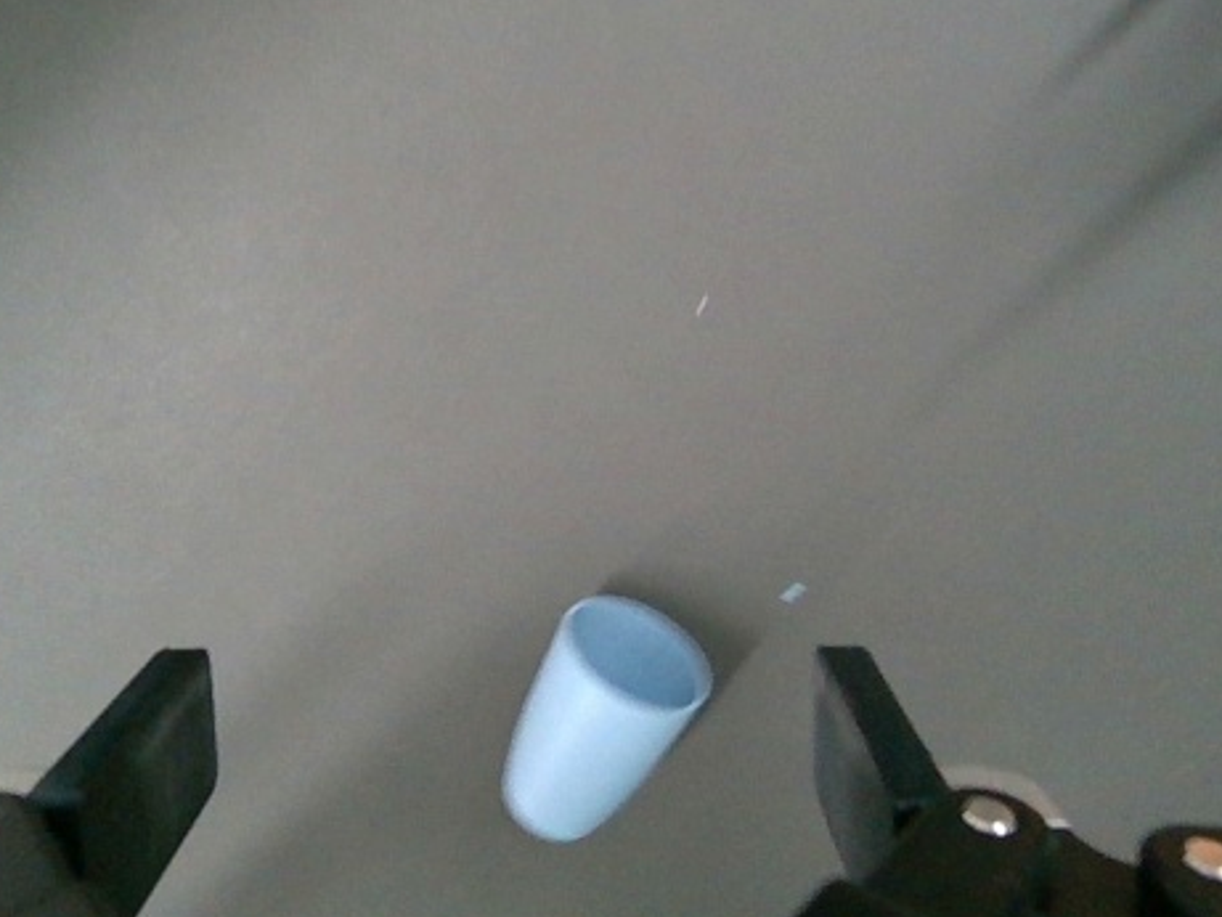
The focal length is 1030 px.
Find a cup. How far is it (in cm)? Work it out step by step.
Position in the image: (621, 682)
Opposite edges: (511, 815), (667, 617)
Span in the image = sqrt((667 - 511)**2 + (815 - 617)**2) = 252 px
True span ~ 12.8 cm
Distance from the camera = focal length * true span / span in the image = 1030 * 12.8 / 252 = 52.3 cm
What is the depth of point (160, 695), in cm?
13.4
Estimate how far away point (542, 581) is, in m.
0.546
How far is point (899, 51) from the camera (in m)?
0.471
